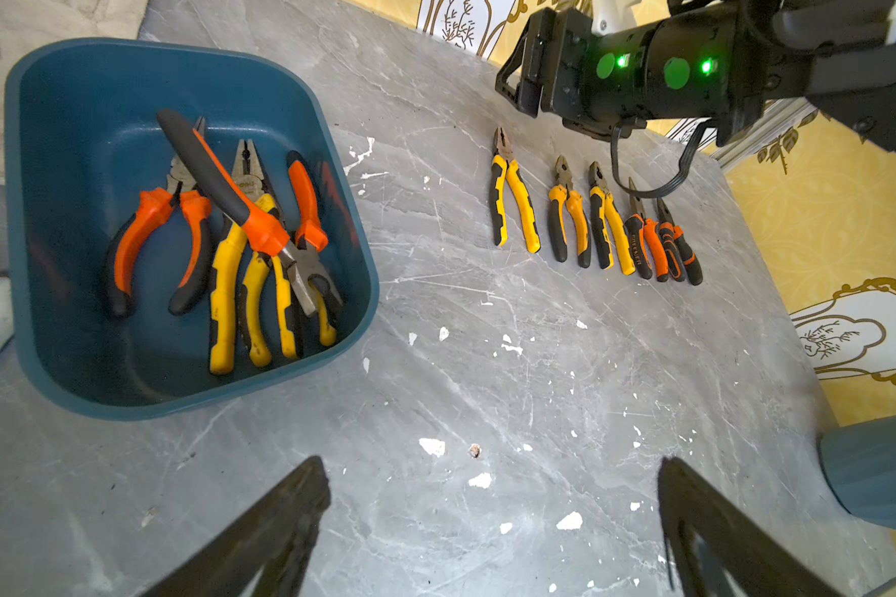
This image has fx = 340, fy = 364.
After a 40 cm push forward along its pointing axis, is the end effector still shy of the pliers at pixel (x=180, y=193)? No
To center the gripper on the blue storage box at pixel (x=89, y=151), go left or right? Left
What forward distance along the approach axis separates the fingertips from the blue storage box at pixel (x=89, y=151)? 19.3 cm
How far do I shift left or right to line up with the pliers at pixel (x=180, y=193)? Left 23.2 cm
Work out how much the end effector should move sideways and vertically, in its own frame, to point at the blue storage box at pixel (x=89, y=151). Left 28.5 cm; up 5.8 cm
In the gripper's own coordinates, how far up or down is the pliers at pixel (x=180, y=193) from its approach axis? Up 3.0 cm
